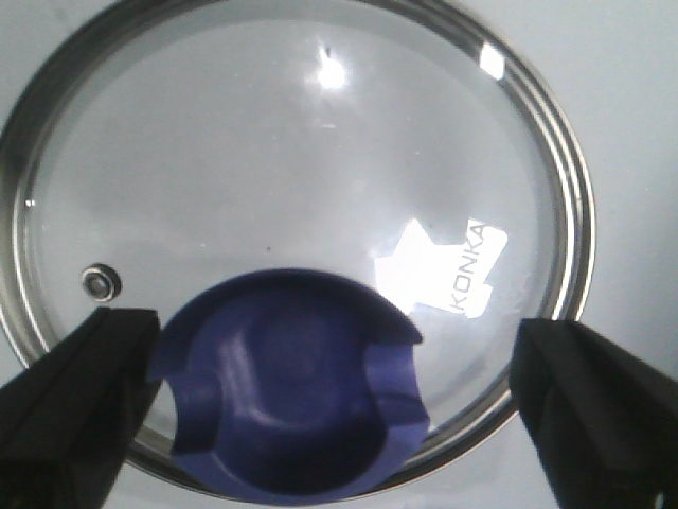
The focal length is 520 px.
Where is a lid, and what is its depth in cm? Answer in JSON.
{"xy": [196, 143], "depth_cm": 14.9}
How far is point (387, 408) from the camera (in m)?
0.116
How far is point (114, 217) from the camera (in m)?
0.155
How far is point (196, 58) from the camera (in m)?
0.140
